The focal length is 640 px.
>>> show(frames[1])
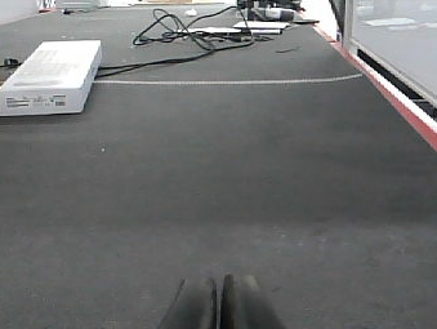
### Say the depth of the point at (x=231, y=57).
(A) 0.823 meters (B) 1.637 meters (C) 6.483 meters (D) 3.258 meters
(B)

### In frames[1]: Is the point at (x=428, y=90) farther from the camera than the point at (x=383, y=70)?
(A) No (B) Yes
(A)

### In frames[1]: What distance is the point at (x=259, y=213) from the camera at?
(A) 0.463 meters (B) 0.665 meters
(B)

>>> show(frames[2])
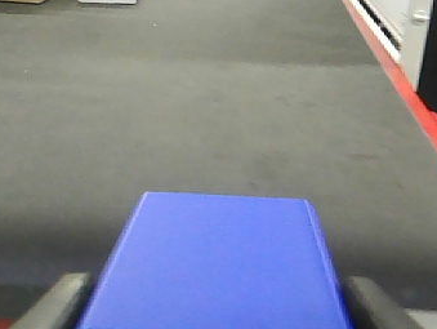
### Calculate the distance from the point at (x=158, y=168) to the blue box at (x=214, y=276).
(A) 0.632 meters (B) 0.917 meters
(A)

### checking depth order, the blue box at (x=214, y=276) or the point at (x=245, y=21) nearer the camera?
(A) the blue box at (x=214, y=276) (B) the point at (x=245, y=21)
(A)

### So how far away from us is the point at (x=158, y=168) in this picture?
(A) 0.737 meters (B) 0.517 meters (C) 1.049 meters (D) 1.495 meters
(A)

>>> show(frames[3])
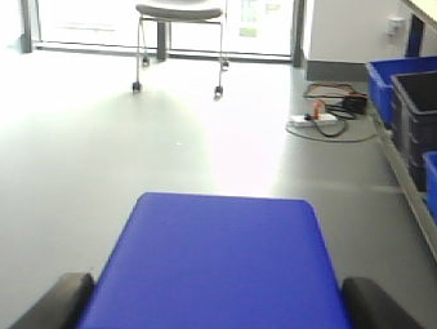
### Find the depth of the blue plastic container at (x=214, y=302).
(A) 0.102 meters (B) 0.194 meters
(A)

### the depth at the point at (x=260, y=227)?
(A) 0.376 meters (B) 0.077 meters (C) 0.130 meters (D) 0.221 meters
(C)

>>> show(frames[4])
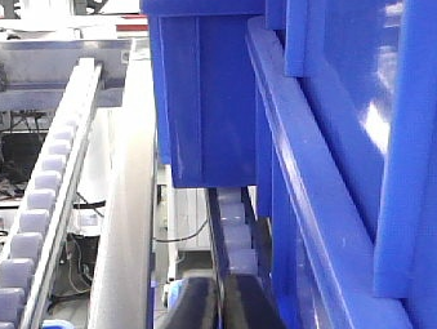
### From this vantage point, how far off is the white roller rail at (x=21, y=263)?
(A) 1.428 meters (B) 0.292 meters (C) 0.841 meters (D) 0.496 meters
(D)

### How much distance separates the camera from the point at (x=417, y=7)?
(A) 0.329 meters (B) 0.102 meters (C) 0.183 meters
(C)

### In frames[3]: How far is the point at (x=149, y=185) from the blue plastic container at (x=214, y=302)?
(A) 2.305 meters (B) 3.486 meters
(A)

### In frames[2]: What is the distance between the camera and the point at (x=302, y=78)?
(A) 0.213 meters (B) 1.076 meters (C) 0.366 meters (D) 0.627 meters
(B)

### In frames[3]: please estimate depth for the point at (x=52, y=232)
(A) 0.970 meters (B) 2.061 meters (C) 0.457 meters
(B)

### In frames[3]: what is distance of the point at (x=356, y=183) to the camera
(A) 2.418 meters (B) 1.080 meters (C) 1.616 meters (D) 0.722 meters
(A)

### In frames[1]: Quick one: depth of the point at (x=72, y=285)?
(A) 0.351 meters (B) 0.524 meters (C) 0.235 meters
(B)

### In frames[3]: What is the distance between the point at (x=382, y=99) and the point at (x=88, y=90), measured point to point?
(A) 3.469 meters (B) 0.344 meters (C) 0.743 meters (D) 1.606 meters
(D)

